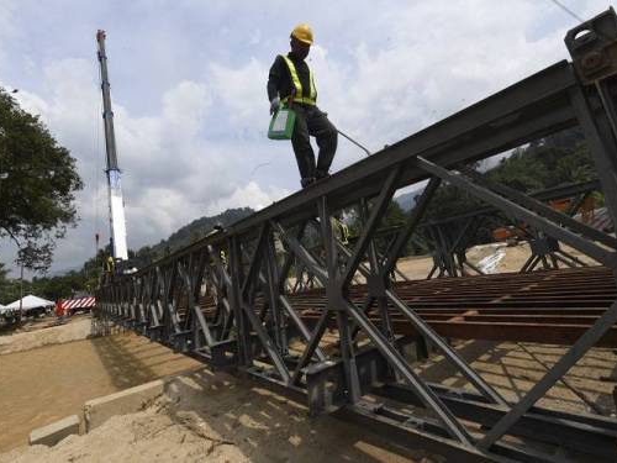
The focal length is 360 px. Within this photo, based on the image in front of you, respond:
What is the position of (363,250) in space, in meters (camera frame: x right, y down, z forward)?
(0.36, 0.12, 2.41)

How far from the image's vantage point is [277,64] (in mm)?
4113

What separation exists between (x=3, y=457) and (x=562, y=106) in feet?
19.9

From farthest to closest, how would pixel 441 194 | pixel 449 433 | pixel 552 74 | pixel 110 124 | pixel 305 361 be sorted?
pixel 441 194 > pixel 110 124 > pixel 305 361 > pixel 449 433 > pixel 552 74

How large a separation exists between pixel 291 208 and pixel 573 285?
3101 mm

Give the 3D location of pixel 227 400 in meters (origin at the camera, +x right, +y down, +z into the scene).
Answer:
(-1.06, 2.21, 4.59)

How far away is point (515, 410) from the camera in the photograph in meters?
1.88

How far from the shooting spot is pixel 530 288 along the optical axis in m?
4.12

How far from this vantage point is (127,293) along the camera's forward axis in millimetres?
9300

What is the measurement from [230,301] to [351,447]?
1910 millimetres

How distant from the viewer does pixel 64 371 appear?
10.1 meters

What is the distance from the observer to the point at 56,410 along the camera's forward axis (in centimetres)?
657

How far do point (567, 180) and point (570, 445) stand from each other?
2132 inches

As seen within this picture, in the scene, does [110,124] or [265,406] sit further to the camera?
[110,124]

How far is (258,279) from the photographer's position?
13.0 feet

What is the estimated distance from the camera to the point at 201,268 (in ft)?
15.4

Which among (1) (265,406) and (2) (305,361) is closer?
(2) (305,361)

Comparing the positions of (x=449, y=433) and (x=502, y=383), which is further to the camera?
(x=502, y=383)

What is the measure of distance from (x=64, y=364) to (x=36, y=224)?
48.5 ft

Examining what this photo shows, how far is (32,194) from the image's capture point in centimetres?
1946

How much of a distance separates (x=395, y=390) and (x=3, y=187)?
23804 mm

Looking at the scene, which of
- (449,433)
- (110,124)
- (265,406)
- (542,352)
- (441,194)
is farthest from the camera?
(441,194)

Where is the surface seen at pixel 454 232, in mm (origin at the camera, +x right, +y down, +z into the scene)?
(3206, 28, 8136)
